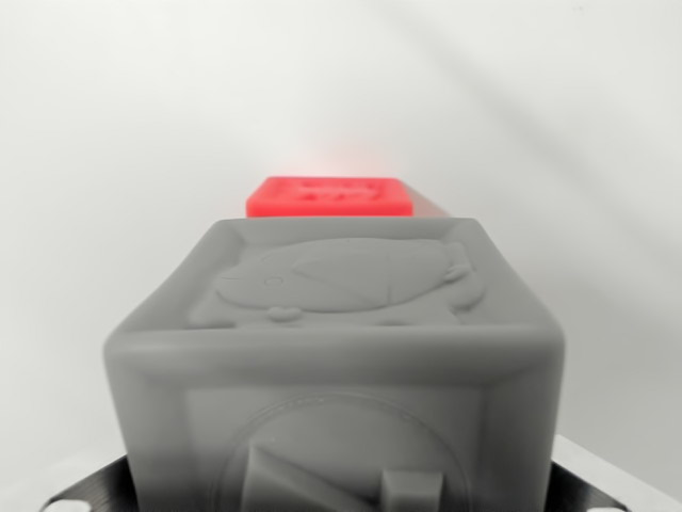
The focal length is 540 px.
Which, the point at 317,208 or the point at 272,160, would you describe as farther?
the point at 272,160

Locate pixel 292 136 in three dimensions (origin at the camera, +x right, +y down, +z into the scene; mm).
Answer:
(-23, -49, 217)

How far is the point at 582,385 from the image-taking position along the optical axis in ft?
0.82

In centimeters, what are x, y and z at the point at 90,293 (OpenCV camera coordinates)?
(-11.3, 1.6, 23.7)

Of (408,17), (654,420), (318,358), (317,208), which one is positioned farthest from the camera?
(654,420)

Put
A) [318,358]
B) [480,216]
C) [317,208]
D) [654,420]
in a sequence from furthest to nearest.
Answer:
[654,420]
[480,216]
[317,208]
[318,358]

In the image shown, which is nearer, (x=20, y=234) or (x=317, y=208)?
(x=317, y=208)

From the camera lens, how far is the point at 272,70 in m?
0.21

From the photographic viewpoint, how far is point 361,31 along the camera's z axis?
0.21 m

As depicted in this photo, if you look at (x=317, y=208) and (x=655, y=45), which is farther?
(x=655, y=45)

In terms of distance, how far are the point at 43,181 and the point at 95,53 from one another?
0.06m

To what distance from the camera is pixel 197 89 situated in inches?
8.35

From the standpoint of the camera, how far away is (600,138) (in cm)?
21.8

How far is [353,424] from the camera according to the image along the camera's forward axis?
0.07 m

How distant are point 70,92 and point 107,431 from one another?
0.502ft

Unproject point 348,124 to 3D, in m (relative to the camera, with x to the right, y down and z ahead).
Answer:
(0.000, -0.053, 0.216)

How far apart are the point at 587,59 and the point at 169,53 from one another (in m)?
0.16

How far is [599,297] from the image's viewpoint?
237 mm

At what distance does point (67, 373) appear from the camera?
24.8 centimetres

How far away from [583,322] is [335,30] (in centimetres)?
16.2

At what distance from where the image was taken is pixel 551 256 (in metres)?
0.23

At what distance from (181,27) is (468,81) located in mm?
111

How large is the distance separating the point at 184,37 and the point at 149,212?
0.232ft
